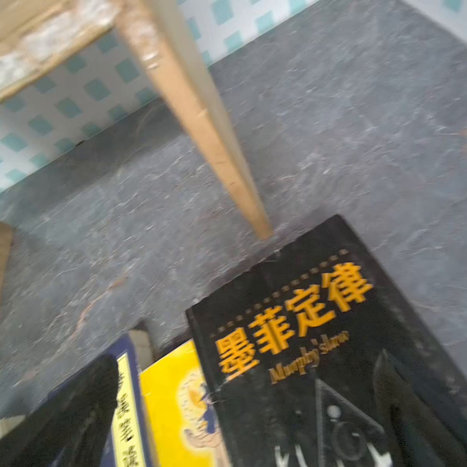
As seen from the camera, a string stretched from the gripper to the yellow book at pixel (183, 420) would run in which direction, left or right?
left

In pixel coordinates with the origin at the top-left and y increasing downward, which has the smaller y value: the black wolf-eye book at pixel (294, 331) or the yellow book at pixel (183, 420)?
the black wolf-eye book

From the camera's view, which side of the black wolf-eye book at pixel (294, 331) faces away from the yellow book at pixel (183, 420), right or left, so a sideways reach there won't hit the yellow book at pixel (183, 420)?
right

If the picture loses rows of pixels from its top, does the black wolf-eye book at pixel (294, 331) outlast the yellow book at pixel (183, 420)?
no

